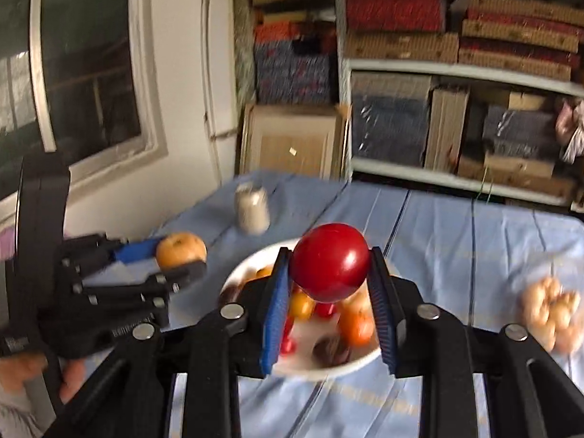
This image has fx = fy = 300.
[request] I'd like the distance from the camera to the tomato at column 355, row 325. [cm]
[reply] 31.6
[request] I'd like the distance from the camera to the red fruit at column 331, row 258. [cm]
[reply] 10.2
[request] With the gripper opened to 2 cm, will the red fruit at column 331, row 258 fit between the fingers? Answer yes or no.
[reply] No
